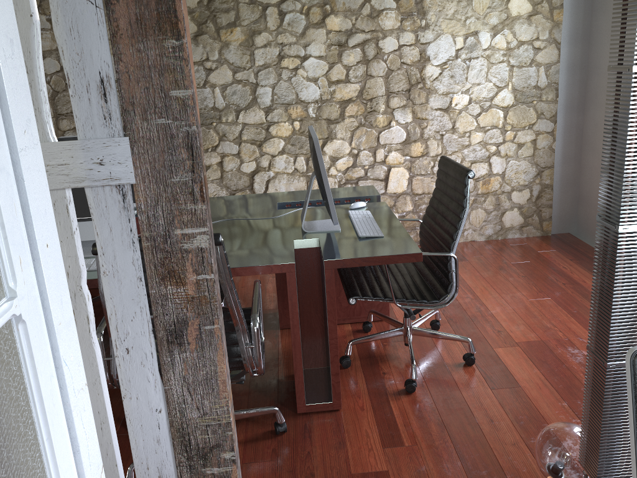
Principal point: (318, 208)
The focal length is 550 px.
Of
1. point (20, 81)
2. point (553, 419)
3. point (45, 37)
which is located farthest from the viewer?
point (45, 37)

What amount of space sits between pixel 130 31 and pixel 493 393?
7.21 feet

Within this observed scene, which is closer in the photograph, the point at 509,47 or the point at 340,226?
the point at 340,226

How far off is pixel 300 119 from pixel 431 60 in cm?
110

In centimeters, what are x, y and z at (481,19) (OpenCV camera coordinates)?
(123, -142, 414)

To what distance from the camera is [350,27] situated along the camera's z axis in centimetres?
410

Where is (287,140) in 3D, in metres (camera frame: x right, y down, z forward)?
(-0.24, -0.53, 4.29)

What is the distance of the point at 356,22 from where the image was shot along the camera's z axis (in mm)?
4086

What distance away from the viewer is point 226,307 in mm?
1930

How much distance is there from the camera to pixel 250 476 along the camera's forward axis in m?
2.15

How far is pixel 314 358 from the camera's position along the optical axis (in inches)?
109

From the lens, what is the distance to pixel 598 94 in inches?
165

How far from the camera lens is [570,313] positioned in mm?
3270

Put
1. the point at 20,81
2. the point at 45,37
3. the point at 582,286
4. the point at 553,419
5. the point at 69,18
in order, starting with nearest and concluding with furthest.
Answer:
the point at 20,81 → the point at 69,18 → the point at 553,419 → the point at 582,286 → the point at 45,37

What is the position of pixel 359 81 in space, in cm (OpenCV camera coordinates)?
(32, -96, 421)

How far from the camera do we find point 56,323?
1.10 m

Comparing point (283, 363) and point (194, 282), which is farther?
point (283, 363)

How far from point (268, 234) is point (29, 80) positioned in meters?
1.51

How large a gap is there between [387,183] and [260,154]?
104 cm

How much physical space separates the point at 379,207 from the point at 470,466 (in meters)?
1.39

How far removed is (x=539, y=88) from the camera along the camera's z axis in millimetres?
4311

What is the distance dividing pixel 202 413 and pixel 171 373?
0.16 meters

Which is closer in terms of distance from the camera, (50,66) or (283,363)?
(283,363)
